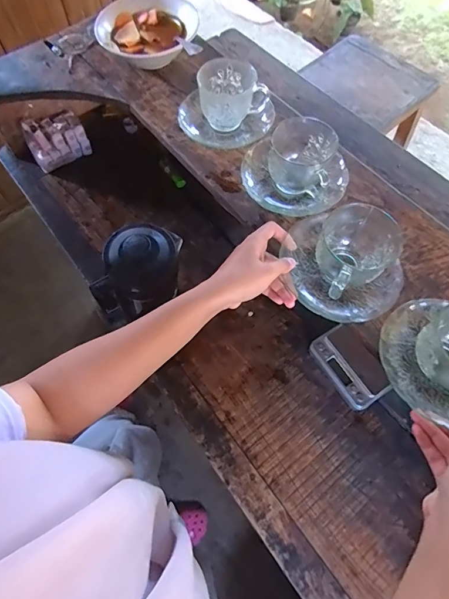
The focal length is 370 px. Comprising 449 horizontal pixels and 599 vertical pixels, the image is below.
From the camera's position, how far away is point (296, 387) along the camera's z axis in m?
0.559

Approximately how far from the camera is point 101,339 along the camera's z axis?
15.24 inches

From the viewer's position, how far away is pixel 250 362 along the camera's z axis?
569 millimetres

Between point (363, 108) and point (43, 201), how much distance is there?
2.685 feet

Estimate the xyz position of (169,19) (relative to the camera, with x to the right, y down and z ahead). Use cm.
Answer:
(-9.3, -47.9, 59.9)

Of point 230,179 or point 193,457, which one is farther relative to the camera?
point 193,457

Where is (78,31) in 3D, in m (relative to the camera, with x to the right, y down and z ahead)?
(-0.256, -0.471, 0.608)

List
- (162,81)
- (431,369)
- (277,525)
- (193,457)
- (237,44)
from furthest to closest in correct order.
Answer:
(193,457)
(237,44)
(162,81)
(277,525)
(431,369)

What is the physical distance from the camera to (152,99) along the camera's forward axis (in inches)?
23.13

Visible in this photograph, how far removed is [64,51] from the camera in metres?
0.606

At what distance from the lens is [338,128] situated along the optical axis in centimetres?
74.9

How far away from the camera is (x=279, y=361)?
57.3 cm

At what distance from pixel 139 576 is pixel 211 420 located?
0.952 ft

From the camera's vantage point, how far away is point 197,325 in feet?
1.326

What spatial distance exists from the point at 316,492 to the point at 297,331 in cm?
21.4

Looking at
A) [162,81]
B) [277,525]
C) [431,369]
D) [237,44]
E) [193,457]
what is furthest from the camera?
[193,457]

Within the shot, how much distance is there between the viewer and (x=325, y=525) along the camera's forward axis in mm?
492

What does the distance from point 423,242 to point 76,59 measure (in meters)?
0.632

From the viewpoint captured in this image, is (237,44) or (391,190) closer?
(391,190)

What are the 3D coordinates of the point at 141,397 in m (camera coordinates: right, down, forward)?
(-0.318, 0.368, 1.433)

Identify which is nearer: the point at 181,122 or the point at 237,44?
the point at 181,122

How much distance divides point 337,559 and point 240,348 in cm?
27.4

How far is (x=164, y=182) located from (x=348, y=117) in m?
0.402
